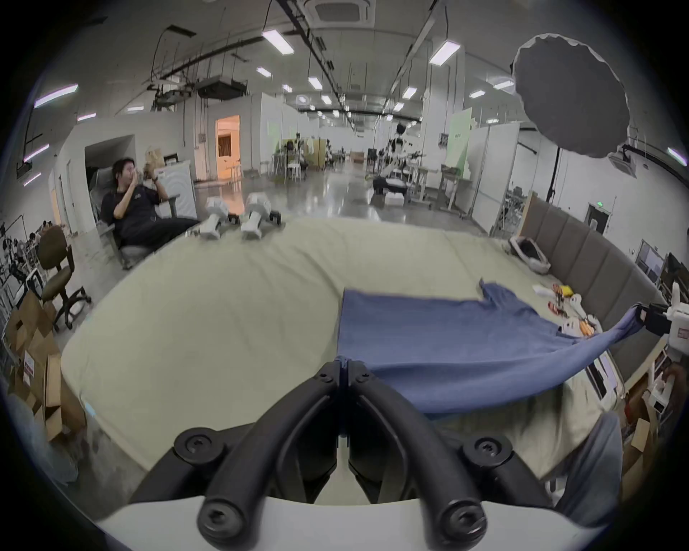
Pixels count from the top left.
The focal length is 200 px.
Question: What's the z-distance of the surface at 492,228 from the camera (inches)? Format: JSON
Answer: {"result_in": 94.7}

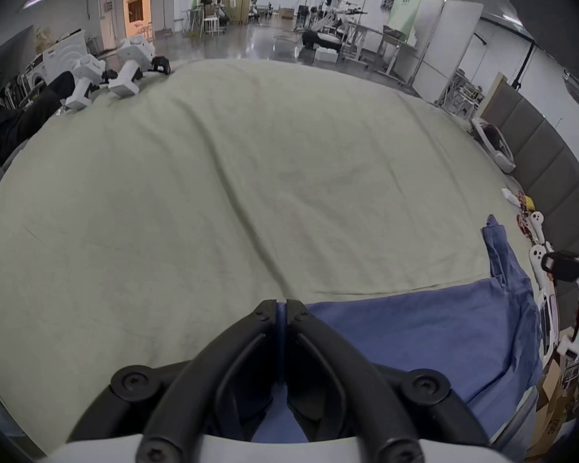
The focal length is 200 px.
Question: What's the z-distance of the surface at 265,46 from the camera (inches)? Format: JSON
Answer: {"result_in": 98.9}

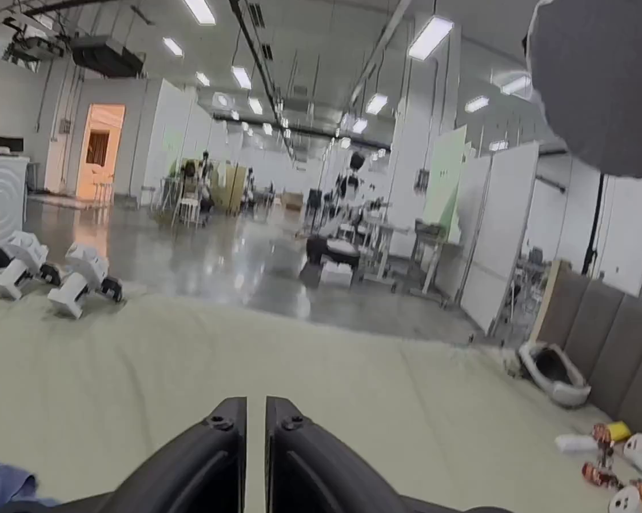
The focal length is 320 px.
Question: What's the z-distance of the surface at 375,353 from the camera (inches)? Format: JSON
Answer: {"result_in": 34.7}

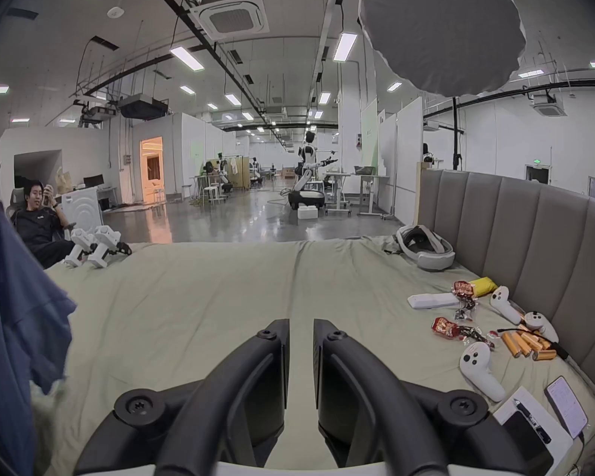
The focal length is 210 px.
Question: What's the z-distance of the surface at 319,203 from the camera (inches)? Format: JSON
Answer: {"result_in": 157.2}

